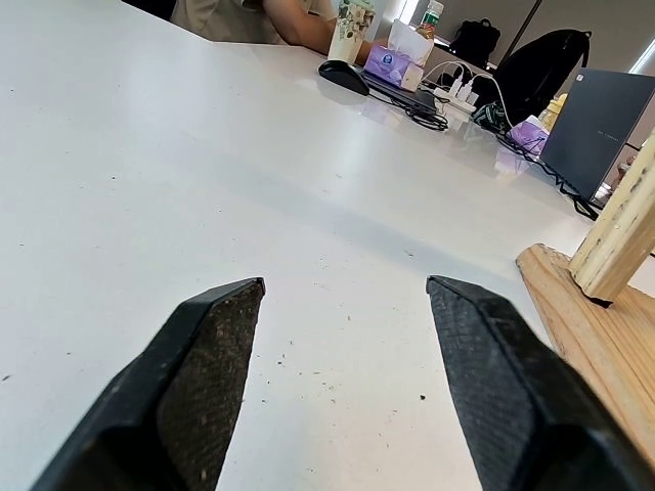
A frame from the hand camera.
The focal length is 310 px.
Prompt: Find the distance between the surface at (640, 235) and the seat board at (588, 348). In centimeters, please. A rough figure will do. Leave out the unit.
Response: 8

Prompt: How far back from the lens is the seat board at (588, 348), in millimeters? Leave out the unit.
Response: 176

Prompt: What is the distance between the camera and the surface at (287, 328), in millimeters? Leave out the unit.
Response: 136

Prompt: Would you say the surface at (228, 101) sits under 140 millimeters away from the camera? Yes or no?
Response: no

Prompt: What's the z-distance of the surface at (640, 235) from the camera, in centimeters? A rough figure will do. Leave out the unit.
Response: 19

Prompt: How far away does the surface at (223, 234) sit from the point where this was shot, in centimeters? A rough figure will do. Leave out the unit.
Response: 17

